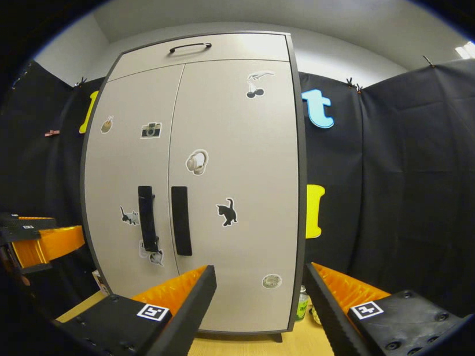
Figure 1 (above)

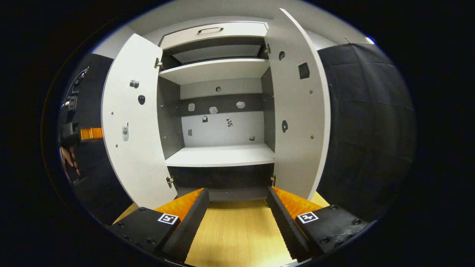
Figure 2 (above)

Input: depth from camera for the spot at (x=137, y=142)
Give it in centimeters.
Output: 32.5
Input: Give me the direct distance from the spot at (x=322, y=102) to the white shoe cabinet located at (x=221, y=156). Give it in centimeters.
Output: 47.7
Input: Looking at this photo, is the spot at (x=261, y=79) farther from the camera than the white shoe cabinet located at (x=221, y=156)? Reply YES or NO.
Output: YES
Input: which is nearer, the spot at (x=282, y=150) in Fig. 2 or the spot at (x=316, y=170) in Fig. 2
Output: spot at (x=316, y=170) in Fig. 2
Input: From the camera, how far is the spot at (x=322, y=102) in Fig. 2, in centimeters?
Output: 16.4
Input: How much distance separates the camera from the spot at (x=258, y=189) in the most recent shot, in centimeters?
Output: 55.6
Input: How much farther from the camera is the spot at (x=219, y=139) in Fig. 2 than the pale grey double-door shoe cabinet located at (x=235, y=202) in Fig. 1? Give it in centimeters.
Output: 42.3
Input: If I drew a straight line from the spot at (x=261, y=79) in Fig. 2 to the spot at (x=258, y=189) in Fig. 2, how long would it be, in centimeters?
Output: 72.6
